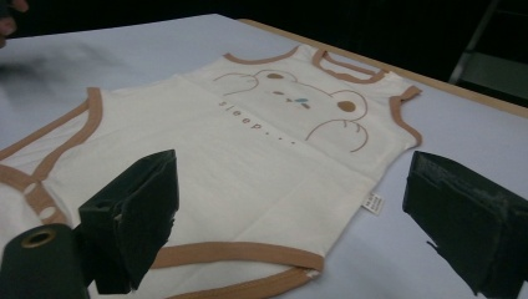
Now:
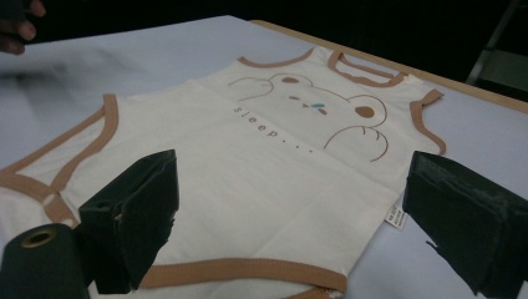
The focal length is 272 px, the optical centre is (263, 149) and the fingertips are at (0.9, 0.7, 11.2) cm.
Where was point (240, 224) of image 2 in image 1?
[223, 211]
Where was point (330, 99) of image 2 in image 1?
[313, 94]
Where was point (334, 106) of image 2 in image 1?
[317, 101]
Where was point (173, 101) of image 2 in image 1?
[158, 95]
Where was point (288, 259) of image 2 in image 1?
[268, 242]
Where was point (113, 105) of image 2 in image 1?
[98, 98]
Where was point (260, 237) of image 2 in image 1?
[242, 222]
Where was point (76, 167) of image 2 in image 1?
[59, 158]
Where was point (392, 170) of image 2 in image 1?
[371, 159]
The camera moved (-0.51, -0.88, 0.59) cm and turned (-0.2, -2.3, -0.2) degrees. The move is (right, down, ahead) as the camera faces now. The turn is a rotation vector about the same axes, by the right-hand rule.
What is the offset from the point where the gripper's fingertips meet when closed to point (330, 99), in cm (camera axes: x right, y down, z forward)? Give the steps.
In image 1: (313, 94)
Lens distortion: small
Corrected for the turn = (313, 94) rotated by (0.2, 2.3, 0.2) degrees = (325, 93)
Shift in y = 93 − 99 = -6 px, too small to triangulate
Depth by eye ≈ 33.1 cm
Right of the camera = (x − centre x) × depth / focal length = (330 − 263) × 33.1 / 272 = 8.2 cm
Down from the camera = (y − centre y) × depth / focal length = (99 − 149) × 33.1 / 272 = -6.1 cm
Offset = (right, down, depth) − fingertips = (8.2, -6.1, 33.1) − (0.9, 0.7, 11.2) = (7.3, -6.8, 21.9) cm
Between the fingers? no
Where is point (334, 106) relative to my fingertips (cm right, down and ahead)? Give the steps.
In image 1: (317, 101)
Lens distortion: small
Corrected for the turn = (317, 101) rotated by (0.2, 2.3, 0.2) degrees = (329, 100)
Shift in y = 100 − 106 = -6 px, too small to triangulate
Depth by eye ≈ 31.6 cm
Right of the camera = (x − centre x) × depth / focal length = (334 − 263) × 31.6 / 272 = 8.2 cm
Down from the camera = (y − centre y) × depth / focal length = (106 − 149) × 31.6 / 272 = -5.0 cm
Offset = (right, down, depth) − fingertips = (8.2, -5.0, 31.6) − (0.9, 0.7, 11.2) = (7.3, -5.7, 20.4) cm
Between the fingers? no
